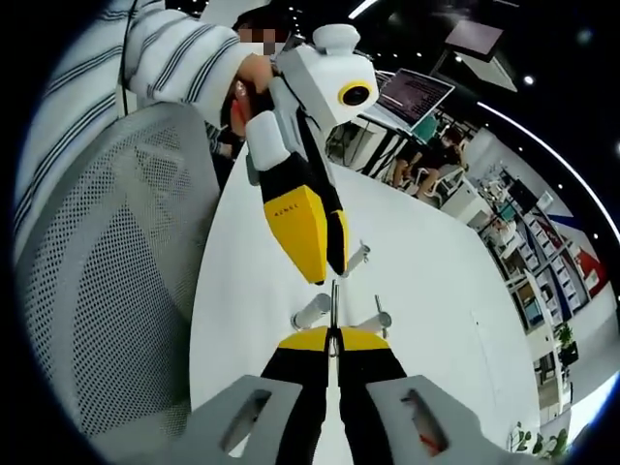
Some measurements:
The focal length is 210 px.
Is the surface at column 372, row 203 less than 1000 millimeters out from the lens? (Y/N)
Y

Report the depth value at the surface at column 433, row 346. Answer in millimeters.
About 282 millimeters

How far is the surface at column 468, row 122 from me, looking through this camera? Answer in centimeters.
About 403 centimeters

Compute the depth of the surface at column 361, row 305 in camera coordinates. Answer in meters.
About 0.28 meters

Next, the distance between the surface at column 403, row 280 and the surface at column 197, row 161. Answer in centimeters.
About 39 centimeters

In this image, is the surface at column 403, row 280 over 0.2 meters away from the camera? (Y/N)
Y

